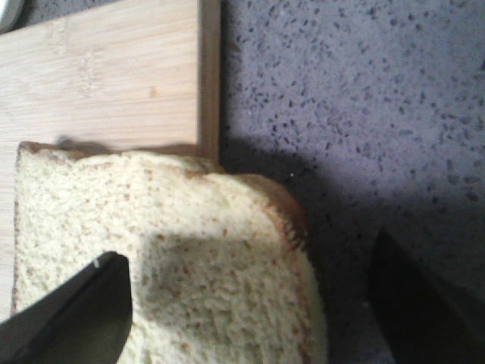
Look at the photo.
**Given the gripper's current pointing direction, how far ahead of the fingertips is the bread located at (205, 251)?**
0.007 meters

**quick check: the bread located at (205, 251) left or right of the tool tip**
left

